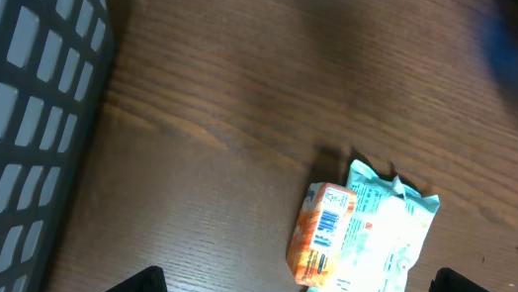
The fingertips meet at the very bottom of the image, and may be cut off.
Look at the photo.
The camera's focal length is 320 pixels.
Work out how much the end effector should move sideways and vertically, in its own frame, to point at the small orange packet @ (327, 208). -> Shift 23 mm right and 52 mm down.
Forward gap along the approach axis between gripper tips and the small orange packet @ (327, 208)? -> About 125 mm.
